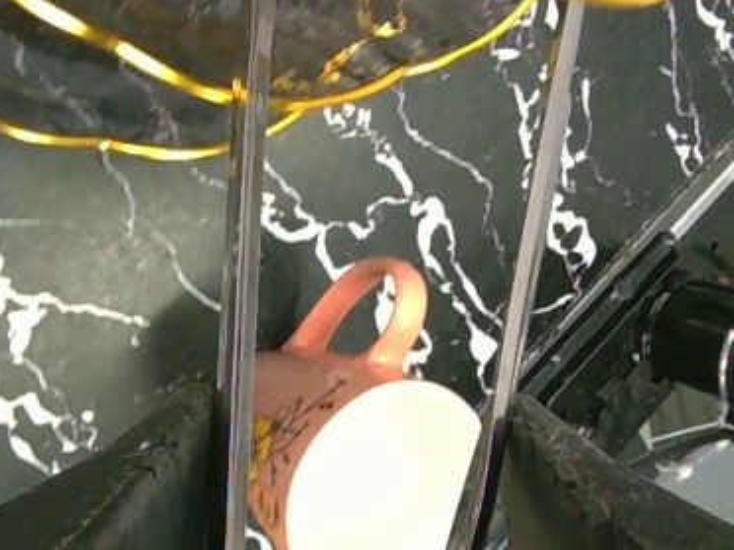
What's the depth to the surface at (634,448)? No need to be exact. 51 cm
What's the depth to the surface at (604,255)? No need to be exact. 47 cm
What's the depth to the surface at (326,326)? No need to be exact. 35 cm
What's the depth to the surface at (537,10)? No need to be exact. 41 cm
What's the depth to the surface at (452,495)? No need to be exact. 31 cm
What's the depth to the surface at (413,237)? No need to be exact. 40 cm
